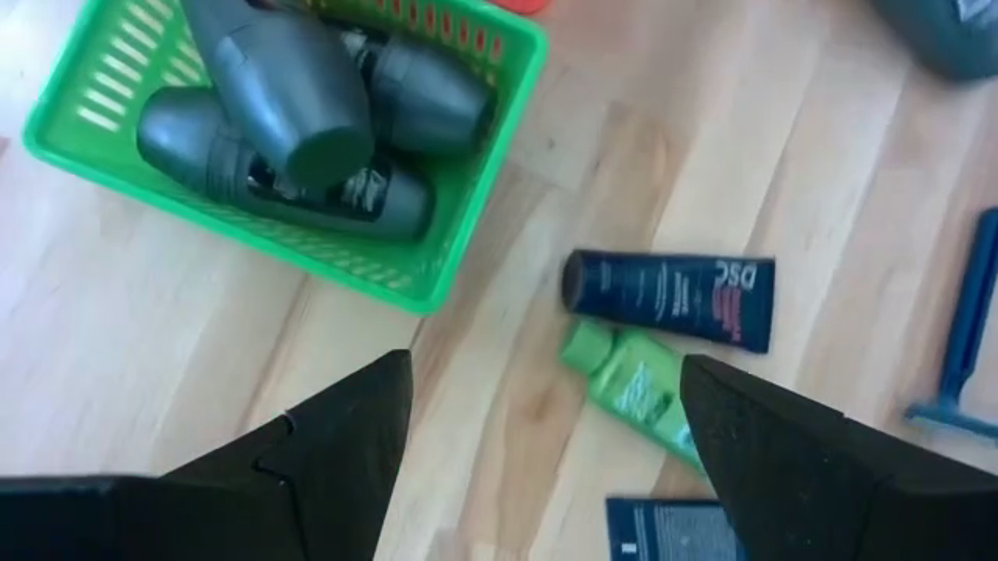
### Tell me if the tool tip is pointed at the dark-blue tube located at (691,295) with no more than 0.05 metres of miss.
no

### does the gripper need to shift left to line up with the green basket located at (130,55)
yes

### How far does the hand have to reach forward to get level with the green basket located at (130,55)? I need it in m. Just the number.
0.109

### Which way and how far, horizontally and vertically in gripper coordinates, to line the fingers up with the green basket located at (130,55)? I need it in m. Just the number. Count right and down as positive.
[-0.151, -0.073]

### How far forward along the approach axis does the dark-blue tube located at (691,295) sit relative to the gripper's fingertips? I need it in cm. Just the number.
11.0

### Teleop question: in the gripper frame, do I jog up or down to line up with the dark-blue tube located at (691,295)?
down

